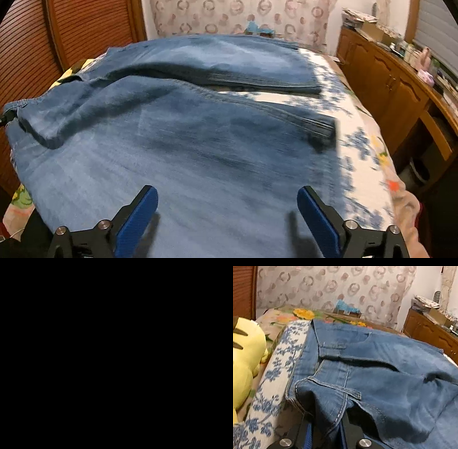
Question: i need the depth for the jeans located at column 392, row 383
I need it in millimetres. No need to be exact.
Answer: 232 millimetres

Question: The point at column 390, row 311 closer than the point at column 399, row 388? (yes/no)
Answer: no

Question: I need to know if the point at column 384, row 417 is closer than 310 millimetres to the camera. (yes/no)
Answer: yes

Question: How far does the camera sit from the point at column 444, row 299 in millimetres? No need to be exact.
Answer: 1826 millimetres

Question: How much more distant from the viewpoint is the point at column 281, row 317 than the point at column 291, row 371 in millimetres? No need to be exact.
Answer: 839 millimetres

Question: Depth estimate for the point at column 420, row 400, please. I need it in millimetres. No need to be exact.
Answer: 231 millimetres

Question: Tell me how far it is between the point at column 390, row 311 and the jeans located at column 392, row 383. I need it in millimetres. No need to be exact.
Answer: 2201 millimetres

